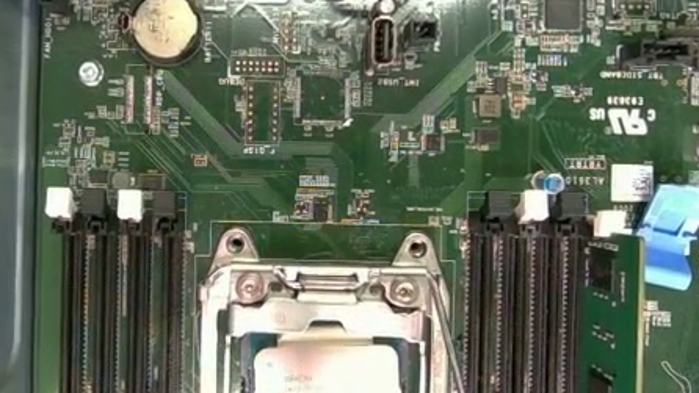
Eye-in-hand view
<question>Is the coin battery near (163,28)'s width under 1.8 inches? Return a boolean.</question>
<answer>true</answer>
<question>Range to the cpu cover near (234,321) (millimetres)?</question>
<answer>approximately 186 millimetres</answer>
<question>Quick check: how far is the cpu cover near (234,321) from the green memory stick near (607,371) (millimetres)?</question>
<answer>approximately 105 millimetres</answer>
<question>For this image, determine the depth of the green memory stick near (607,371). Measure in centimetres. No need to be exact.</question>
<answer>approximately 17 centimetres</answer>
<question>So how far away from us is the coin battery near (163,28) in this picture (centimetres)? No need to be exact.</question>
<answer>approximately 19 centimetres</answer>
